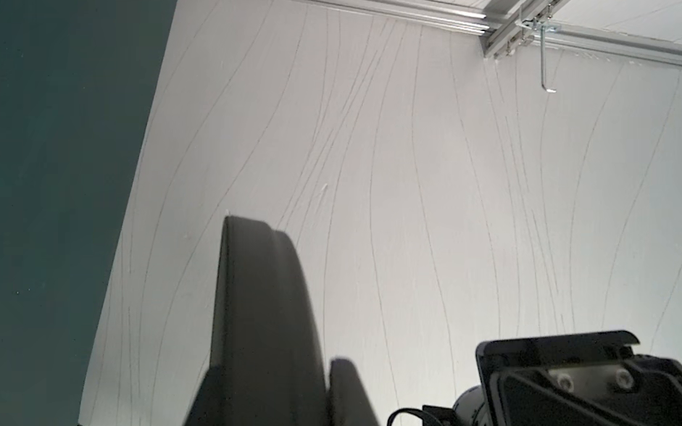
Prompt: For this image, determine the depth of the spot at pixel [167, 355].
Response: Close to 755 mm.

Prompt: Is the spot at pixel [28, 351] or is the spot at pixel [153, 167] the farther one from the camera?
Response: The spot at pixel [153, 167] is the more distant one.

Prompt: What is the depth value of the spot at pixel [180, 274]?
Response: Around 761 mm.

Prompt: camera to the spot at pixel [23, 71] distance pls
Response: 370 mm.

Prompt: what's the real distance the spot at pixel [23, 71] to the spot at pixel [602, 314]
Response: Estimated: 862 mm.

